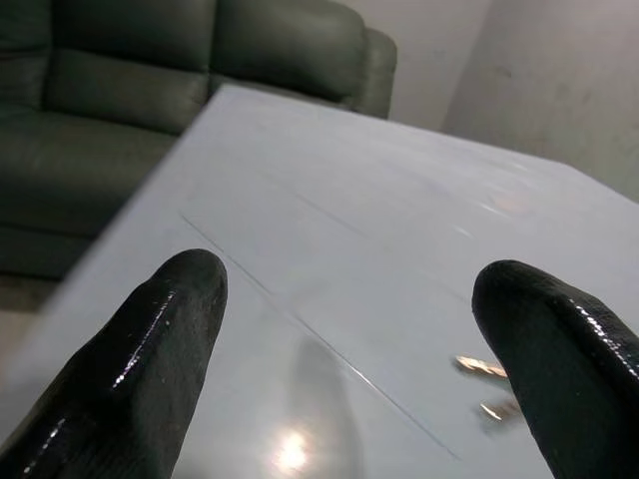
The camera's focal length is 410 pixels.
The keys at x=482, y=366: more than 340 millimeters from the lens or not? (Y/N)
N
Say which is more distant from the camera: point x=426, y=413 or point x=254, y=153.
point x=254, y=153
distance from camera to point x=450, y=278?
276 millimeters
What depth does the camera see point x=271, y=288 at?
217 millimeters
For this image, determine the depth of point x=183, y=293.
76 millimeters
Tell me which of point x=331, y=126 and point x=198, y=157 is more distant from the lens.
point x=331, y=126
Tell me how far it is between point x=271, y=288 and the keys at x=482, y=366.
115 millimeters
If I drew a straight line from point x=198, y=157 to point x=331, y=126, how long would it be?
340 millimeters
